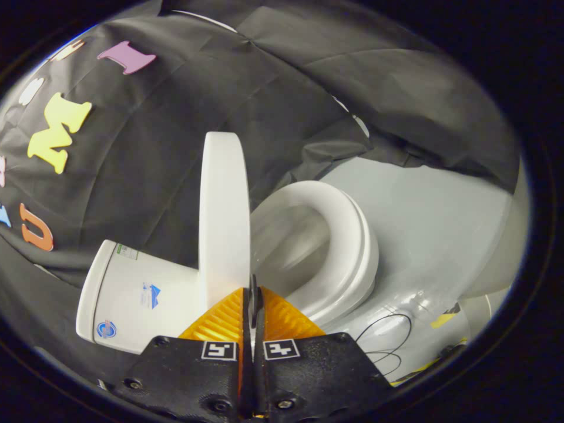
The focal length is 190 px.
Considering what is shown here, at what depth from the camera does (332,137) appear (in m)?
0.88

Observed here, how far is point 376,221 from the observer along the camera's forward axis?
564mm

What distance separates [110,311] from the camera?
0.695ft

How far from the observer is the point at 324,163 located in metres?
0.95

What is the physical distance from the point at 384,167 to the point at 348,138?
0.986 ft

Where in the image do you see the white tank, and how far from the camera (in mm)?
(135, 294), 307 mm

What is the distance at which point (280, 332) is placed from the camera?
82 mm

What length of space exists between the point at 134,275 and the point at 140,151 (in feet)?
1.96

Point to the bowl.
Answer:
(290, 244)

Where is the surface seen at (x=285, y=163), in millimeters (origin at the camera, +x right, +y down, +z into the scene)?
(26, -292, 971)

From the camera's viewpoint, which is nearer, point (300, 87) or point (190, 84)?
point (190, 84)

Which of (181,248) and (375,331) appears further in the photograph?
(181,248)

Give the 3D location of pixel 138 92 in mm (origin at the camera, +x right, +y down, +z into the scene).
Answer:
(-545, -574, 438)

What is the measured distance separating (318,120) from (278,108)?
205 mm

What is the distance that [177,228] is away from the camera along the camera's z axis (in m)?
0.90

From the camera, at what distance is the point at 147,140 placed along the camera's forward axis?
0.59m

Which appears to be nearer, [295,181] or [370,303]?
[370,303]

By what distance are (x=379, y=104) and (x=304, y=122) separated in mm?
422

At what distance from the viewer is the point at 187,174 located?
2.562ft

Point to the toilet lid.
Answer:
[224,215]

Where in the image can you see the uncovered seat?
(343, 247)
